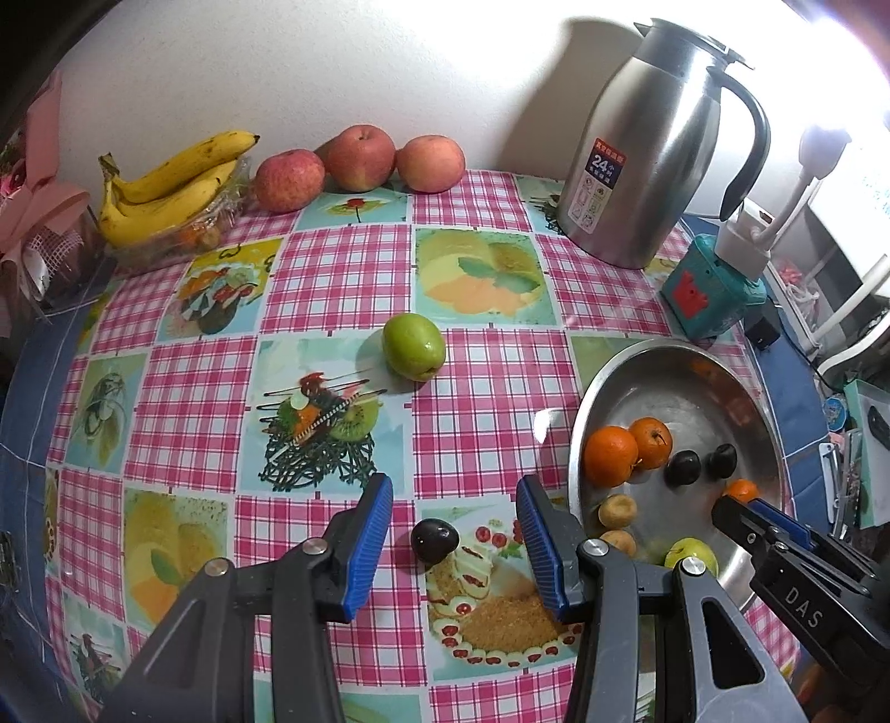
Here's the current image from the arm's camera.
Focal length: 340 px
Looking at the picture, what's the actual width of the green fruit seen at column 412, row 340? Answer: around 4.6 cm
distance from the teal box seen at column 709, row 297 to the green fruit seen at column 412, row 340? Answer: around 26.5 cm
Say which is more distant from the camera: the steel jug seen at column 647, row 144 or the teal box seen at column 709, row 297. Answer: the teal box
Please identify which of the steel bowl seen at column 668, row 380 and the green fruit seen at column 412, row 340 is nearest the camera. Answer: the green fruit
